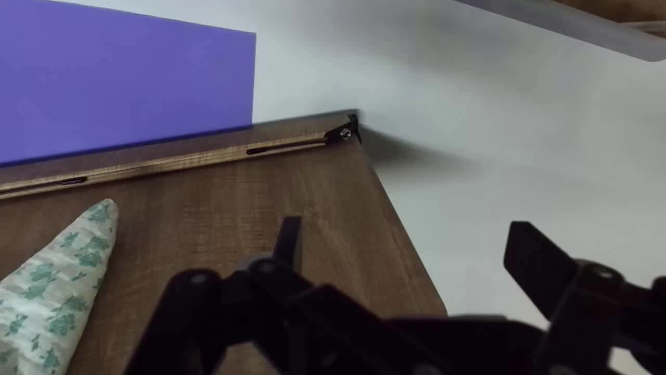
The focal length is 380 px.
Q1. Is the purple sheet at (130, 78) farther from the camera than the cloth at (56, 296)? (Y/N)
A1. Y.

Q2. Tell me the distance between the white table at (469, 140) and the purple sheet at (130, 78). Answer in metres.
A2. Around 0.40 m.

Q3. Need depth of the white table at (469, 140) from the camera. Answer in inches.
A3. 20 in, roughly.

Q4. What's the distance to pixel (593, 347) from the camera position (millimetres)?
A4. Maybe 78 mm.

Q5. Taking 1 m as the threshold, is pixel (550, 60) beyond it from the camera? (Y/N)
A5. N.

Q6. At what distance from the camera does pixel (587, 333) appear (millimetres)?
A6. Maybe 83 mm.

